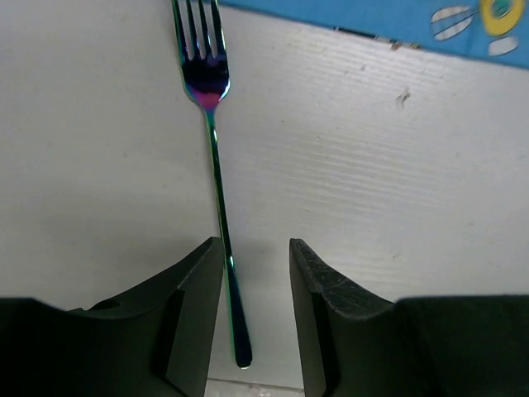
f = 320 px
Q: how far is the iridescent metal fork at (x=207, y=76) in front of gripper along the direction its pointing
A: That'd be 7.1 centimetres.
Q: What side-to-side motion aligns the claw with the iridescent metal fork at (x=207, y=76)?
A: That's 2.4 centimetres left.
